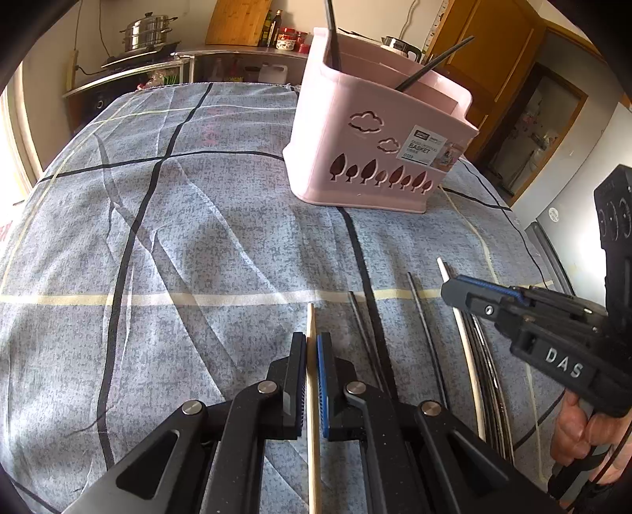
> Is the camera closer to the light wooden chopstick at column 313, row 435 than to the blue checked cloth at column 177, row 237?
yep
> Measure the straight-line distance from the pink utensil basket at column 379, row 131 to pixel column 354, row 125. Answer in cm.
1.9 cm
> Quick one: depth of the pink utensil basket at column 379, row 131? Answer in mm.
147 mm
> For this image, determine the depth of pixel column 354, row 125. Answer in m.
0.143 m
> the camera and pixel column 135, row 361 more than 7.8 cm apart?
yep
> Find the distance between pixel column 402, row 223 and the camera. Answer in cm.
20.6 cm
